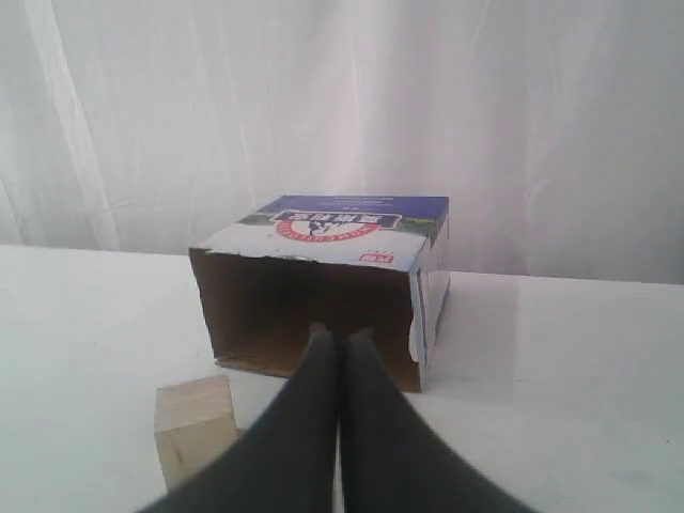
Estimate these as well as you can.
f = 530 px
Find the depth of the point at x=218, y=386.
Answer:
It's about 18 inches away.
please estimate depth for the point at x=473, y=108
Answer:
Maybe 29 inches.
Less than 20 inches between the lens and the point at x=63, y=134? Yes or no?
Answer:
No.
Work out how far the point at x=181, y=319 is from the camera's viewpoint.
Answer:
Looks like 28 inches.
